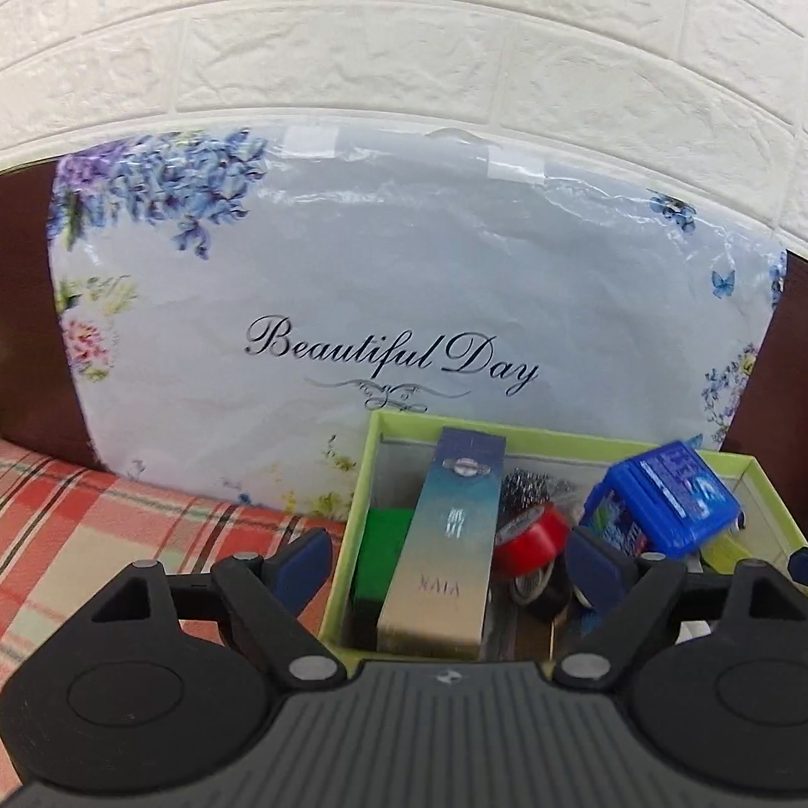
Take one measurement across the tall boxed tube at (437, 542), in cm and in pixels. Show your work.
Real span ≈ 3.9 cm
Edges: (405, 538), (493, 550)
Apparent span = sqrt((493 - 405)^2 + (550 - 538)^2) = 89 px
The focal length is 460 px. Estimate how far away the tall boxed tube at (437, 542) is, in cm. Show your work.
Distance = focal length * real span / apparent span = 460 * 3.9 / 89 = 20.2 cm
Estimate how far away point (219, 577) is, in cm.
8.5
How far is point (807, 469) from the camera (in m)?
0.313
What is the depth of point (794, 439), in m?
0.297
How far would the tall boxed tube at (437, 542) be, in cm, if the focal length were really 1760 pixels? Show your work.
Distance = focal length * real span / apparent span = 1760 * 3.9 / 89 = 77.1 cm
